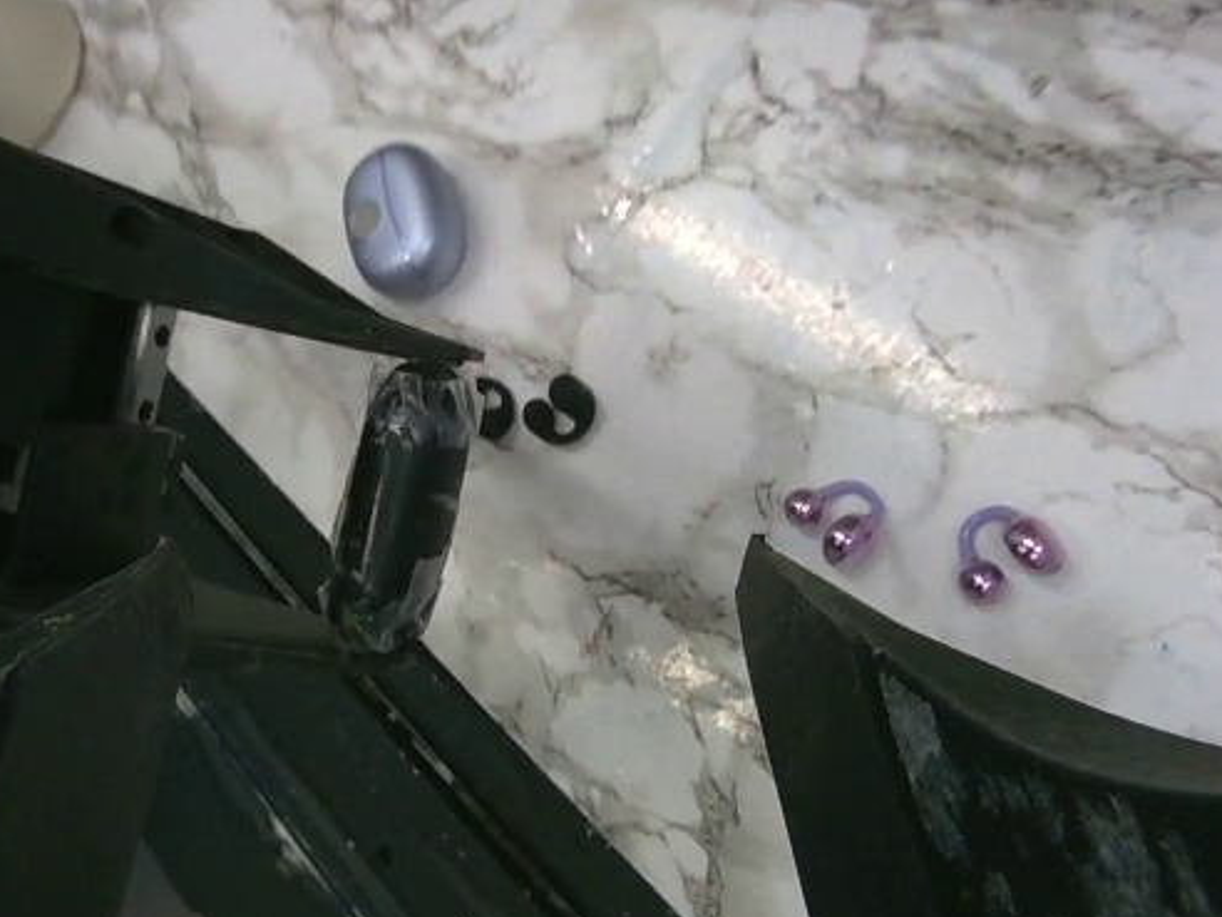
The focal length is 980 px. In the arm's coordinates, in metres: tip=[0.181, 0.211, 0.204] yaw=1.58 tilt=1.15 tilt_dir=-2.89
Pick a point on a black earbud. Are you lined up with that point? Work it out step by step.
Black earbud: pixel (574, 403)
Spot straight below the gripper: (773, 611)
Error right in the picture ≈ -0.062 m
Error up in the picture ≈ 0.075 m
Picture right, in the arm's axes = (cos(yaw), sin(yaw)) = (cos(1.58), sin(1.58)) = (-0.009, 1.000)
Picture up, in the arm's axes = (-sin(yaw), cos(yaw)) = (-1.000, -0.009)
Move = error right × picture right + error up × picture up = -0.062 × (-0.009, 1.000) + 0.075 × (-1.000, -0.009) = (-0.074, -0.063) m
Target = tip + move = (0.181, 0.211) + (-0.074, -0.063) = (0.107, 0.148) m
Length of the move = √((-0.074)² + (-0.063)²) = 0.097 m
Lined up (within 0.02 m)? 0.097 ≥ 0.02, so no
